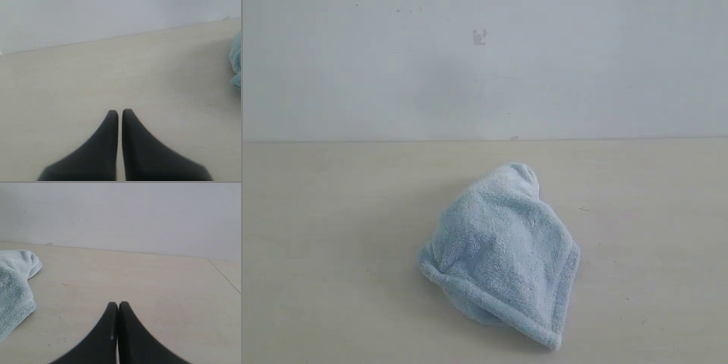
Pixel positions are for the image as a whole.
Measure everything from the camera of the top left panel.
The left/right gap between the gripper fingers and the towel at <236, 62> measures 22.8 cm to the right.
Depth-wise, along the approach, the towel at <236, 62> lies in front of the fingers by 25.8 cm.
